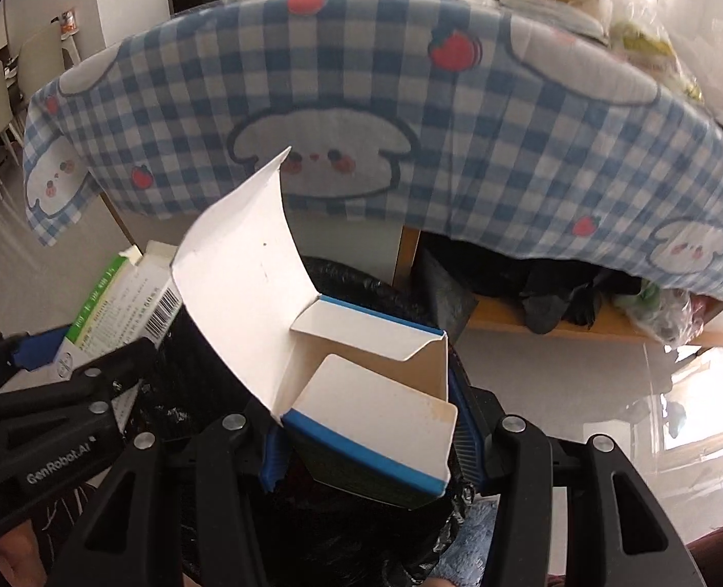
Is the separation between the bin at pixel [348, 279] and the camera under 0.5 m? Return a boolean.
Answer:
True
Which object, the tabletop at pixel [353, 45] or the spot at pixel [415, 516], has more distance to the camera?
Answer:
The spot at pixel [415, 516] is the farther one.
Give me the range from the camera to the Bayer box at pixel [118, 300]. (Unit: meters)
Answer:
0.13 m from the camera.
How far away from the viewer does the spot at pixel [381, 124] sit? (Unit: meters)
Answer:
Depth: 0.16 m.
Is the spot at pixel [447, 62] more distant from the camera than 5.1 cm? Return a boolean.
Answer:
True
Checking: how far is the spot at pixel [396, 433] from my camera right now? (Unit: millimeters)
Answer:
71 mm from the camera.
